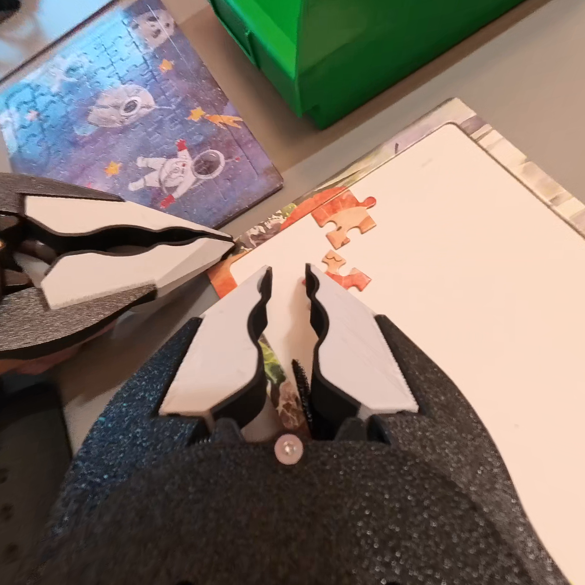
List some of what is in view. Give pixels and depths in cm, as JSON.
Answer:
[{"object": "astronaut", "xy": [177, 172], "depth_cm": 20.2}, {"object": "green plastic bin", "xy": [364, 47], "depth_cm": 14.5}]

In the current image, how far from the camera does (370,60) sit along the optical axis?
0.511 feet

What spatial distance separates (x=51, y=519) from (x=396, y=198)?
0.293 metres

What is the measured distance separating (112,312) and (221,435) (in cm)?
8.9

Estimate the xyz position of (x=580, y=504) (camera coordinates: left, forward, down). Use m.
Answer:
(-0.135, 0.115, 0.100)

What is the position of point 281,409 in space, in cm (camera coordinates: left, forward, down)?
(0.7, 15.0, 7.1)

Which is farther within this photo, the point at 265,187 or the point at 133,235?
the point at 265,187

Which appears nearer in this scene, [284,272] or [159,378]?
[159,378]

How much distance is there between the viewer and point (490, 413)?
0.426ft

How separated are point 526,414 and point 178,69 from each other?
0.371 meters

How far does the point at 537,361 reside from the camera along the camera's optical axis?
131mm

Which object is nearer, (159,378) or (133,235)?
(159,378)

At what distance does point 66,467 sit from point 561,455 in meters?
0.285

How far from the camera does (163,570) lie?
3.7 cm

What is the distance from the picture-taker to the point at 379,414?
6.2cm

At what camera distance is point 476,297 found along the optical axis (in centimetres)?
14.4

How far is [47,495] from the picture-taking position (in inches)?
5.92

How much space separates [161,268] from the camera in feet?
0.433
